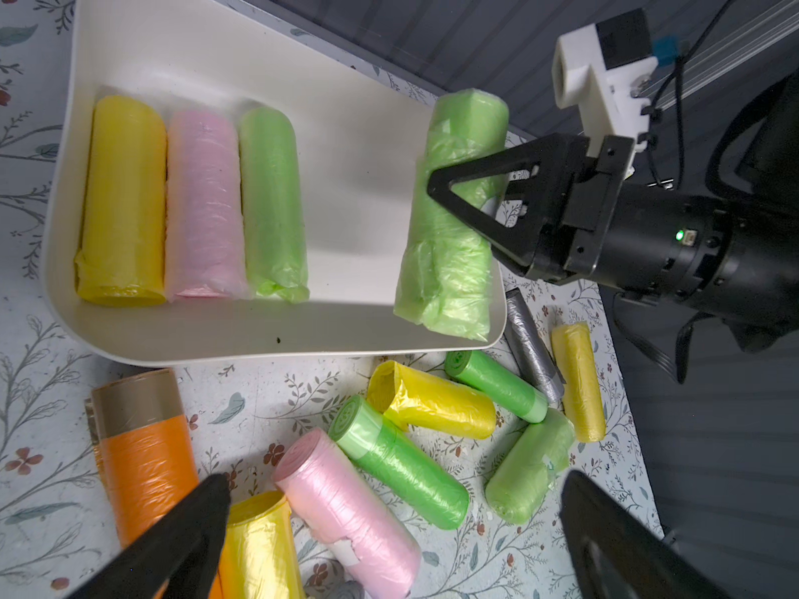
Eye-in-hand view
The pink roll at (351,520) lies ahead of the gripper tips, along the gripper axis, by 0.089 m.
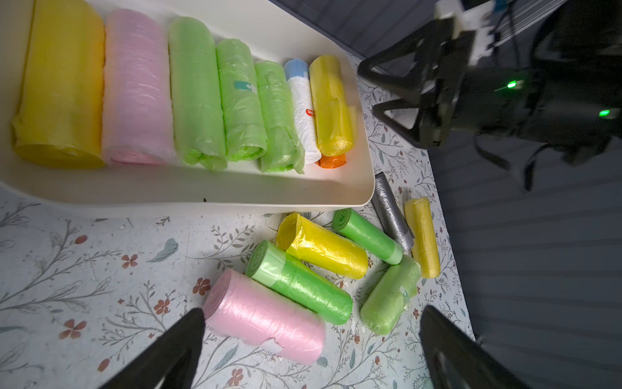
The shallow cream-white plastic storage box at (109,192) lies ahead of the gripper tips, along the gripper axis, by 0.114 m.
